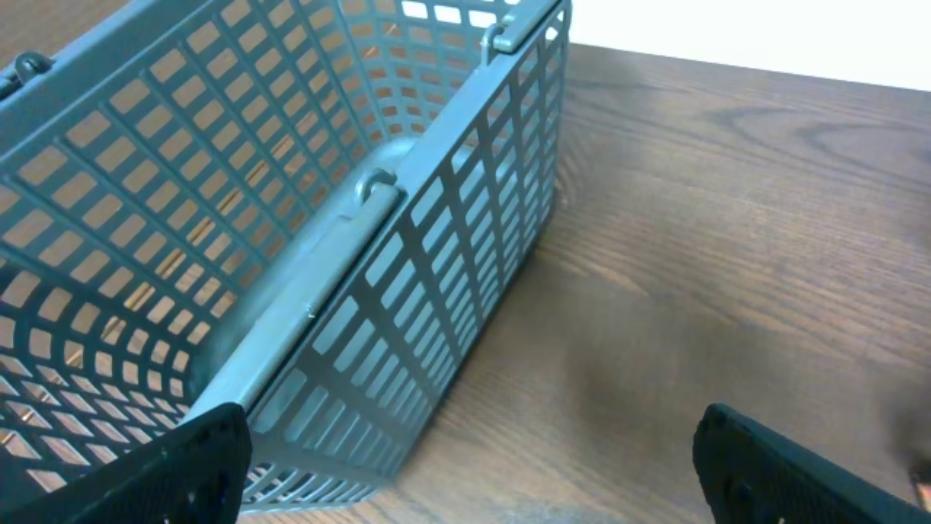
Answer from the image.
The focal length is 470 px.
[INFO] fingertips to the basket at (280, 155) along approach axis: 15.1 in.
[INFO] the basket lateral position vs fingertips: Left: 7.2 in.
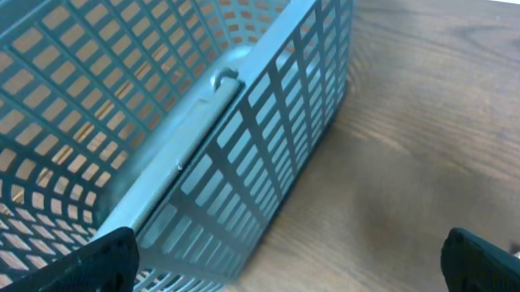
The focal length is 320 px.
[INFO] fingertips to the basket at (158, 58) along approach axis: 15.0 in.
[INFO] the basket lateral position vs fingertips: Left: 7.2 in.
